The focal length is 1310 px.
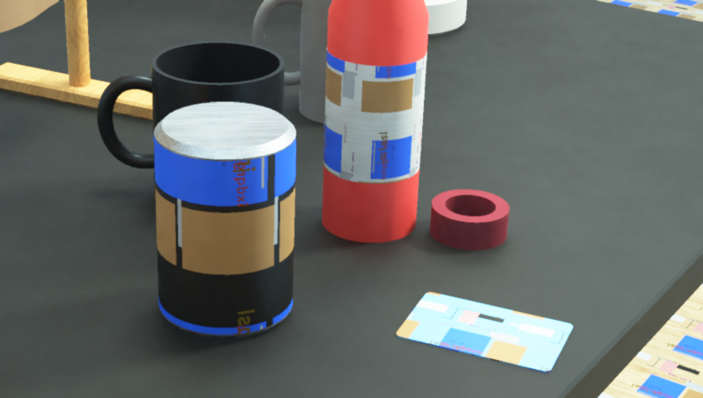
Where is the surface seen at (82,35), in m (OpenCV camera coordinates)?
(-0.203, -0.124, 0.987)

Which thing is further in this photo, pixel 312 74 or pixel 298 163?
pixel 312 74

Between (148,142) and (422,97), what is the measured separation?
0.242 meters

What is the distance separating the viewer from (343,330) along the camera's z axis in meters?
0.711

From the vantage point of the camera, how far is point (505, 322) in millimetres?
723

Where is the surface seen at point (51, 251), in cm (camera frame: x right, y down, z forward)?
(-17.9, 3.1, 78.1)

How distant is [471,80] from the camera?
1086 millimetres

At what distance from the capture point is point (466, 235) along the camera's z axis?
80.0 cm

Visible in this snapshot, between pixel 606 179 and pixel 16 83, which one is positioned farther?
pixel 16 83

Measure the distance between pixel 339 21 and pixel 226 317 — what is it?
0.189 metres

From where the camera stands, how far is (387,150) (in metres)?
0.783

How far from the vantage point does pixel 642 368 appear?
2.151 m

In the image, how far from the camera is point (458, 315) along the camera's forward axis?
728 millimetres

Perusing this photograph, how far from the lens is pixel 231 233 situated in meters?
0.667

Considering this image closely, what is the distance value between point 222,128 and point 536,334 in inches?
8.04

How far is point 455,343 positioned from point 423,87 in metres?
0.169

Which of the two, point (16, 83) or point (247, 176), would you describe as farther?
point (16, 83)

